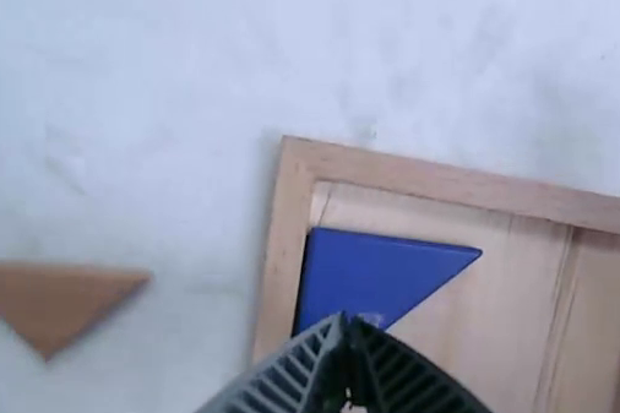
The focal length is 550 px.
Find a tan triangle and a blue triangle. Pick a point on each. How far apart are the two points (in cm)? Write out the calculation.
Tan triangle: pixel (53, 299), depth ≈ 14.3 cm
Blue triangle: pixel (374, 273), depth ≈ 15.1 cm
Difference across the image ≈ 8.3 cm
Depth difference = 15.1 - 14.3 = 0.8 cm
Straight-line distance = √(difference across the image² + depth difference²) = √(8.3² + 0.8²) = 8.3 cm
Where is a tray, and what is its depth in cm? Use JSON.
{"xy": [477, 186], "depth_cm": 15.1}
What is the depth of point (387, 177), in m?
0.149
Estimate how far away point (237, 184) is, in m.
0.149
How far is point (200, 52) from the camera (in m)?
0.144
